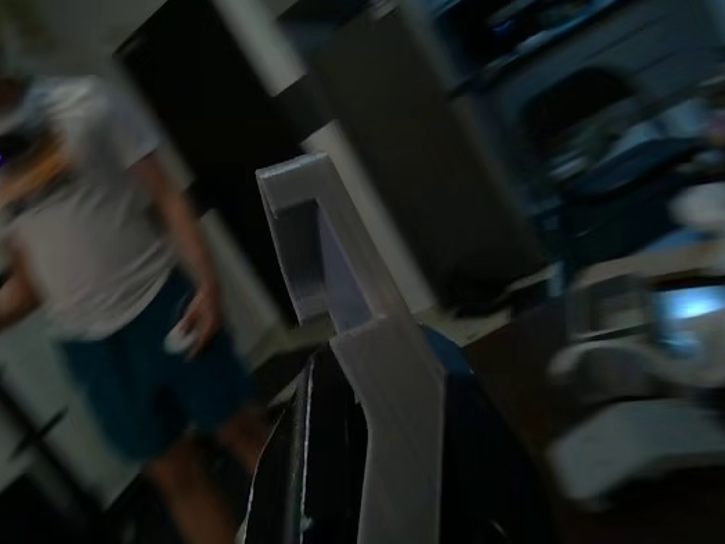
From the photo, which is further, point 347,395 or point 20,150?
point 20,150

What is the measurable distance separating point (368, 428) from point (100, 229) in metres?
1.086

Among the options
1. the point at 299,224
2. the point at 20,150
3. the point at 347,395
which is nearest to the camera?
the point at 347,395

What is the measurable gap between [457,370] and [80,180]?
3.586 ft

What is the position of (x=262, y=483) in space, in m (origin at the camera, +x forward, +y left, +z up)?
(0.072, 0.013, -0.027)

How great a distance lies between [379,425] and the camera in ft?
0.220

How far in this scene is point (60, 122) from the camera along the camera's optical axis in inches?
39.17

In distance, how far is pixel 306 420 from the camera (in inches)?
2.79

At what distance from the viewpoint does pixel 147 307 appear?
1.063 meters

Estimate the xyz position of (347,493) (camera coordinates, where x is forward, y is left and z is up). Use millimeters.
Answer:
(66, 2, -26)

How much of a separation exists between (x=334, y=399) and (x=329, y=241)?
3.3cm

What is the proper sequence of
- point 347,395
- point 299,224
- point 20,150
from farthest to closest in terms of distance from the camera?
1. point 20,150
2. point 299,224
3. point 347,395

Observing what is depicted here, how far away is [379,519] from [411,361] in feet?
0.065

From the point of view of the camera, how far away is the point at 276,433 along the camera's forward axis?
0.253 ft

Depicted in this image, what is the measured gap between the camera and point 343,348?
2.94 inches

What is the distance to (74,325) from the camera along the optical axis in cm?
105.4

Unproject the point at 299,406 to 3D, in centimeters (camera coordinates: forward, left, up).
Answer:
(7.4, 0.8, -1.8)

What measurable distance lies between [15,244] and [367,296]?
1.162m

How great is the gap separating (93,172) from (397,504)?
1101 millimetres

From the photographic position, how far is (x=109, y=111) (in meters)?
1.029

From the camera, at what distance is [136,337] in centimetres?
106.4

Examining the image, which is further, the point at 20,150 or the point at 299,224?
the point at 20,150
